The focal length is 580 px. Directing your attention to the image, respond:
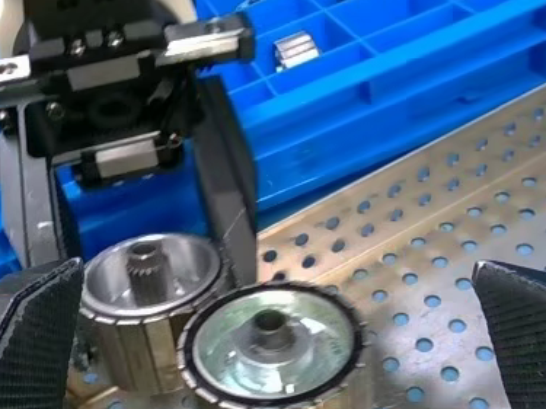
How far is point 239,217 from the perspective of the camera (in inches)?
5.64

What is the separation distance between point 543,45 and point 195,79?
0.622 feet

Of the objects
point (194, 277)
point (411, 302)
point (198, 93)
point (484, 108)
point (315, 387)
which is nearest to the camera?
point (315, 387)

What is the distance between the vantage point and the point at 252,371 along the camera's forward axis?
0.398ft

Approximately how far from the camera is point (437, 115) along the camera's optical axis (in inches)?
11.21

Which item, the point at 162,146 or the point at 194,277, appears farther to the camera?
the point at 162,146

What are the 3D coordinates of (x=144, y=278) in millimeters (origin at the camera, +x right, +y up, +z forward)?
(-31, -18, 134)

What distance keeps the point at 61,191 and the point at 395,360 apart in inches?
5.29

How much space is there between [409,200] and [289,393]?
0.151 meters

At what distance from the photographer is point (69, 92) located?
152 mm

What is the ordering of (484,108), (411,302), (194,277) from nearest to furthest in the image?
1. (194,277)
2. (411,302)
3. (484,108)

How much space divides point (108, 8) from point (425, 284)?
0.160 metres

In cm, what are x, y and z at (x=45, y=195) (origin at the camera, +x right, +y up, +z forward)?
(-6.0, 0.2, 14.5)

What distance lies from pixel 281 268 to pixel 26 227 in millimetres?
120

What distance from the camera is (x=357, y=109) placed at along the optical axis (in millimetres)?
267

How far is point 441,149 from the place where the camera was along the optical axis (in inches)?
9.61

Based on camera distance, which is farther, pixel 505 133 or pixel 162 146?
pixel 505 133

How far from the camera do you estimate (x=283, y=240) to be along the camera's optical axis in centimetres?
23.1

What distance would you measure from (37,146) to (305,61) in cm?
18.6

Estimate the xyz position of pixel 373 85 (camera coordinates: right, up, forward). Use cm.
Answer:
(4.3, 5.2, 25.9)

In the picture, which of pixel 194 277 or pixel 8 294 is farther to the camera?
pixel 194 277

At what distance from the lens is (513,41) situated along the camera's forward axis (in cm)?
27.6

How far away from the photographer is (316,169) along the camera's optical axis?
0.276 m
